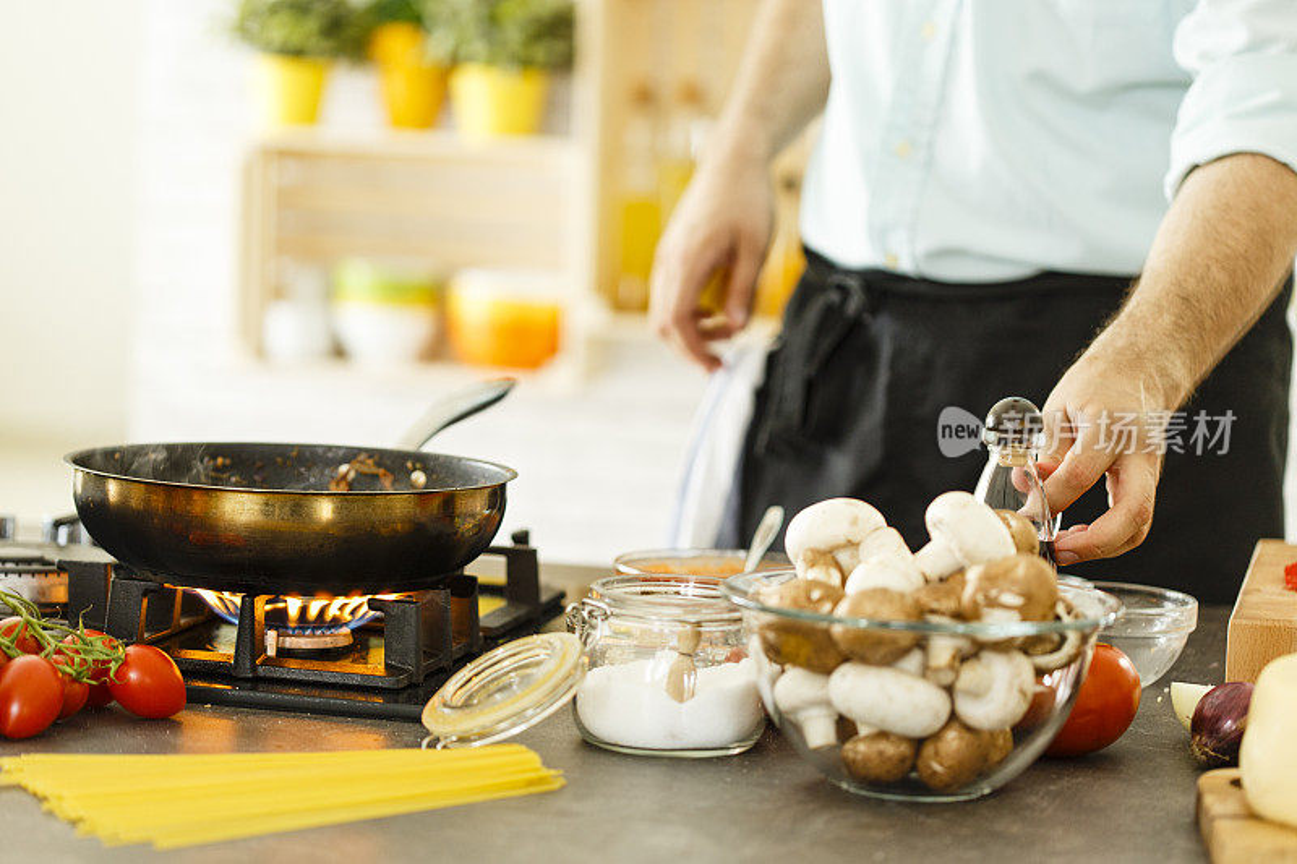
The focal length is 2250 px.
Q: how long is the yellow bottle located at (637, 203)
Answer in m. A rough figure will do. Leave out the unit.
A: 0.3
Q: What's the grasp width for the glass jar with white sugar (m)? A rough figure will do. Leave out the unit.
A: 0.1
Q: which is deeper the frying pan or the yellow bottle located at (637, 203)
A: yellow bottle
Q: Planning a pinch grasp: is the yellow bottle located at (637, 203) narrower than the 0.14 m finger gap?
A: Yes.
